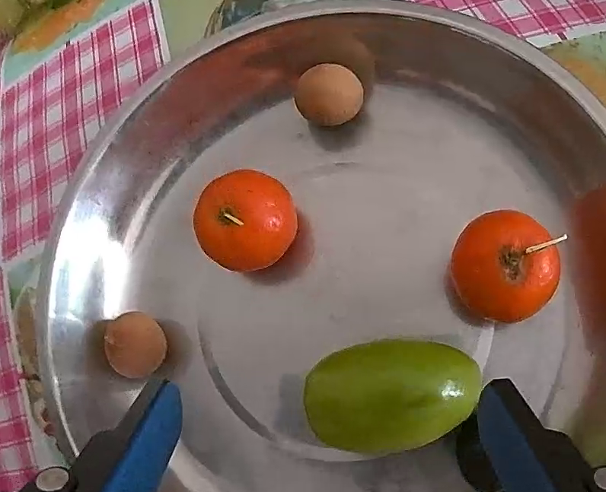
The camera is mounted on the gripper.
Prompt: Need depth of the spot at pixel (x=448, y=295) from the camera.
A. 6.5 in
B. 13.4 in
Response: A

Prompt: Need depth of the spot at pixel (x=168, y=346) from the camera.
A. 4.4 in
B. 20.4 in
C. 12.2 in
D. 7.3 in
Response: D

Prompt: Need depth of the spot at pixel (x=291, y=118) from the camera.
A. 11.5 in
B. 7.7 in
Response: B

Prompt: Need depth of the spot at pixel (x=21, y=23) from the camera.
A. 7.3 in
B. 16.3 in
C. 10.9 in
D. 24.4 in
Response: C

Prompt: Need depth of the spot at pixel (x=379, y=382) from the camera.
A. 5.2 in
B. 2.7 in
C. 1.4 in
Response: A

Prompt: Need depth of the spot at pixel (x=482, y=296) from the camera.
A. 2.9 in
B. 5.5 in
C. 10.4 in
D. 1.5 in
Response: B

